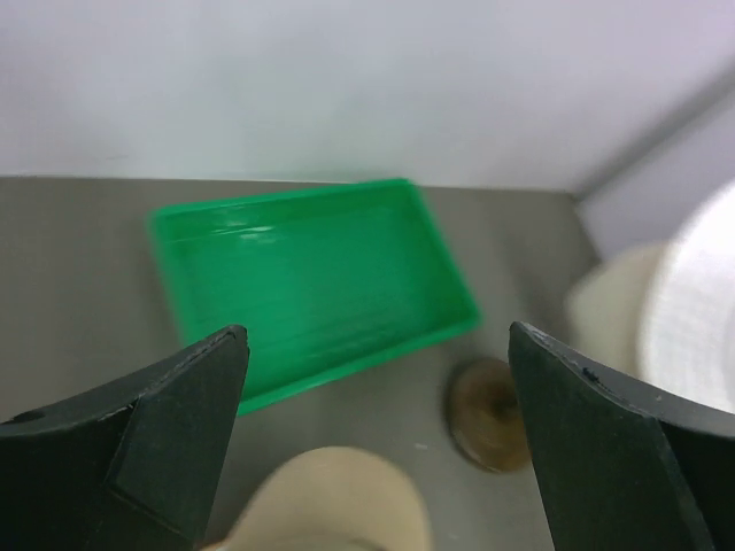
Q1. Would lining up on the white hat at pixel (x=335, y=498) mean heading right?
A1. No

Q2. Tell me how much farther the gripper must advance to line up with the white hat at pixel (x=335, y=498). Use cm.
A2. The white hat at pixel (x=335, y=498) is 1.1 cm ahead.

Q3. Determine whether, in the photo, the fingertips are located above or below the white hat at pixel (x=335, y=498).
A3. The fingertips appear above the white hat at pixel (x=335, y=498) in the photo.

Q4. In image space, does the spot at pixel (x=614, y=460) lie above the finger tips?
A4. No.

